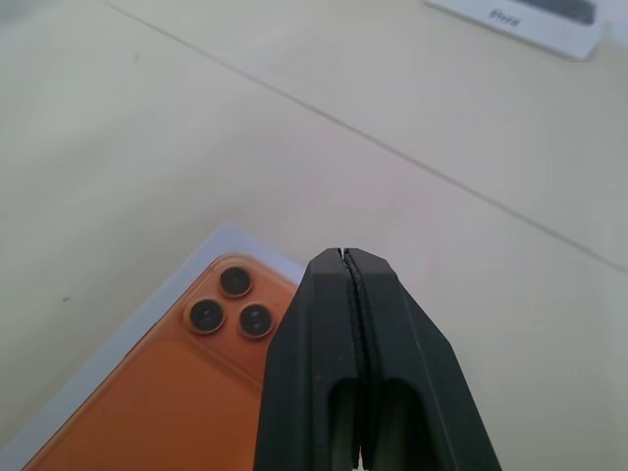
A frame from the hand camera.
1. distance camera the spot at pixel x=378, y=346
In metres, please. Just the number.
0.062
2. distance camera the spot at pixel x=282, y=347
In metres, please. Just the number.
0.065
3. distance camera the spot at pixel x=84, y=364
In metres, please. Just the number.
0.117
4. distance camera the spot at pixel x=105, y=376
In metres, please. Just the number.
0.114
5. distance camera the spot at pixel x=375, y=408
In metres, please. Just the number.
0.060
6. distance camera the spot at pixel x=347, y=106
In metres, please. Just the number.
0.213
